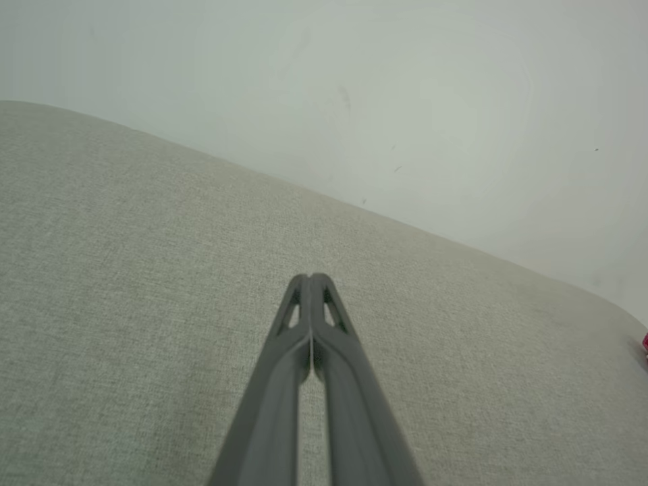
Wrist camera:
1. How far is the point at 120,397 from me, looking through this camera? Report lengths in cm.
14.1
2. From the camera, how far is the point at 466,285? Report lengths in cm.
32.7
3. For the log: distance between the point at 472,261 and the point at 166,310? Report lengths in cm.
32.9
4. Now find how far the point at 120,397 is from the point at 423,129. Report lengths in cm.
58.2
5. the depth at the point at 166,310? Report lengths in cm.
18.0
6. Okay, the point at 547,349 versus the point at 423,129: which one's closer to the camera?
point at 547,349
